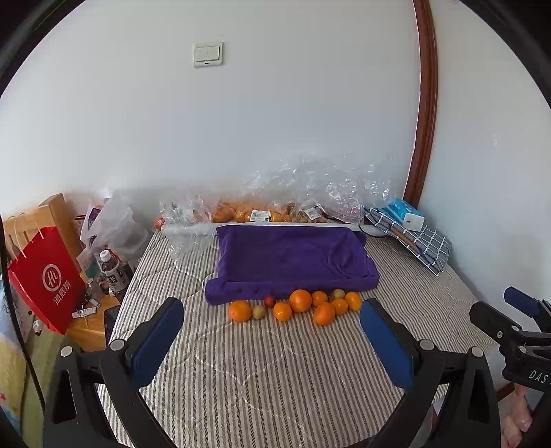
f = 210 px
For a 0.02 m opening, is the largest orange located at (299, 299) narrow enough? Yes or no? no
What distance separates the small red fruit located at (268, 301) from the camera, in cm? about 37.6 cm
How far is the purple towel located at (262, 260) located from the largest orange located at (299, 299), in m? about 0.153 m
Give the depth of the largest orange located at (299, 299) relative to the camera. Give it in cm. about 36.2 cm
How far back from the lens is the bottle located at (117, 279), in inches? about 17.3 in
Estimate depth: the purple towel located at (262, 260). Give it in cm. about 48.6 cm
